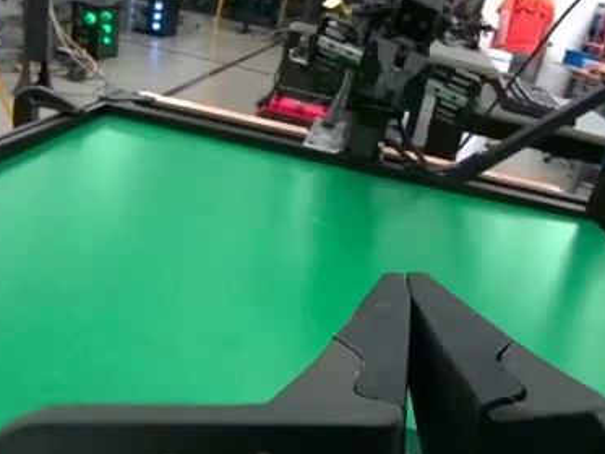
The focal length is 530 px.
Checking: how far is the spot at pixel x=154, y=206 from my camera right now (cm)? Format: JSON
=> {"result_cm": 50.9}
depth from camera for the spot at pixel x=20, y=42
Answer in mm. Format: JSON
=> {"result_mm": 4641}
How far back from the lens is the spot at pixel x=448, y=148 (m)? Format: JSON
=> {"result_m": 1.125}
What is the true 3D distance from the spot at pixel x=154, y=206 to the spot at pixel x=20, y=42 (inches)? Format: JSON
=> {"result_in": 194.7}
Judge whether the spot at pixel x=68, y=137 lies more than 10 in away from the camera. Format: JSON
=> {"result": true}
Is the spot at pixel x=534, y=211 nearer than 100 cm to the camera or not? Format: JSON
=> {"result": true}
